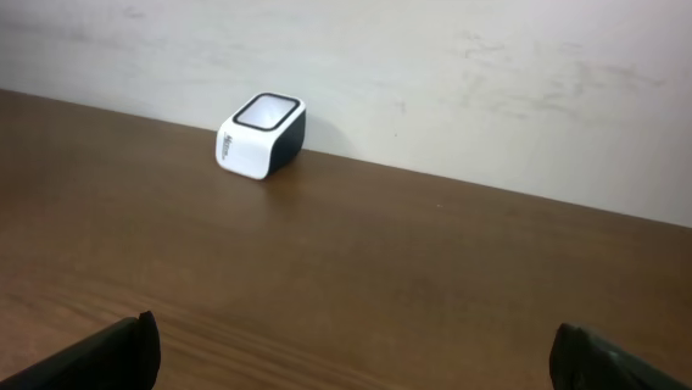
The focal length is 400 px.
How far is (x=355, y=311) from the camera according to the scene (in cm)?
35.0

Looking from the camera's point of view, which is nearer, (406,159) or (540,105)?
(540,105)

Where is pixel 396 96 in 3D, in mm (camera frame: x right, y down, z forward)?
(76, -147, 596)

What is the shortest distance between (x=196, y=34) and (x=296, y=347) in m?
0.537

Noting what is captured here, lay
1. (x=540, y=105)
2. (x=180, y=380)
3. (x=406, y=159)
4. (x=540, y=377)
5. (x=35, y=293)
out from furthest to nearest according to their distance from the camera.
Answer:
(x=406, y=159)
(x=540, y=105)
(x=35, y=293)
(x=540, y=377)
(x=180, y=380)

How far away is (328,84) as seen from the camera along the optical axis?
0.614m

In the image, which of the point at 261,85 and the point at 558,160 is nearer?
the point at 558,160

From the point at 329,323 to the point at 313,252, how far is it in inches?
3.91

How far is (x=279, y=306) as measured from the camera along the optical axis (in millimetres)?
345

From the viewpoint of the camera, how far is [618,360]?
0.236 ft

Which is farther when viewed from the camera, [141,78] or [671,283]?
[141,78]

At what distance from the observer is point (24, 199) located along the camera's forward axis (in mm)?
450

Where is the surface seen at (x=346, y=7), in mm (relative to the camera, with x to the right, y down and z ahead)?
(1, -265, 561)

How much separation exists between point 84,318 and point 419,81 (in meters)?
0.492

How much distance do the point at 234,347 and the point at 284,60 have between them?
0.453 meters

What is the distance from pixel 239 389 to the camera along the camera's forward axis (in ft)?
0.892

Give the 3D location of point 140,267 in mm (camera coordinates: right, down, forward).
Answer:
(-193, 68, 370)

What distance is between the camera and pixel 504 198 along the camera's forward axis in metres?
0.584

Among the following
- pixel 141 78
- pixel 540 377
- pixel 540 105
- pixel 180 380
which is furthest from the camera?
pixel 141 78

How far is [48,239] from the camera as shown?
0.392 meters

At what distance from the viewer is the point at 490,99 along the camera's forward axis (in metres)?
0.564

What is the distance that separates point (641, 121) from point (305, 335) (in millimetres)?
524

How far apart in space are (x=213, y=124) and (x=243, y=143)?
0.623 ft
